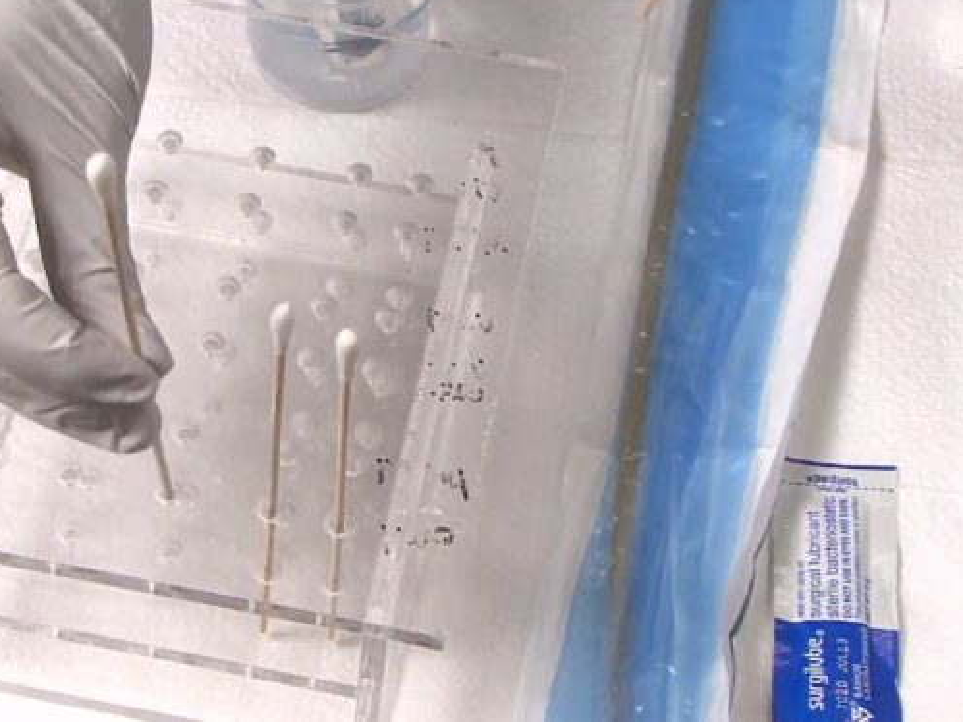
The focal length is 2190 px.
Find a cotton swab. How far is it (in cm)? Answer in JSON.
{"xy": [112, 230], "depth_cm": 82.0}
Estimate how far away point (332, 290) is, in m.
1.04
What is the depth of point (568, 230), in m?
1.10
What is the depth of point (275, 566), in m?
0.97
